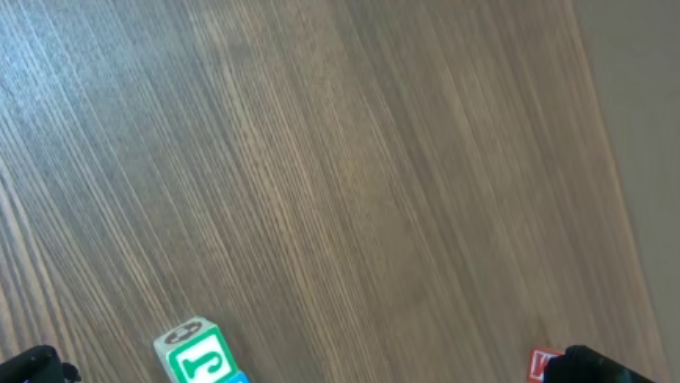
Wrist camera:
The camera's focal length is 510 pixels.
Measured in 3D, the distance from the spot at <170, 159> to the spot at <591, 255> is 403 mm.
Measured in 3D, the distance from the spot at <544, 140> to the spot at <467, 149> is 99 mm.
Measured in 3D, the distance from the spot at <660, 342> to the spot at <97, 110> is 586 mm.
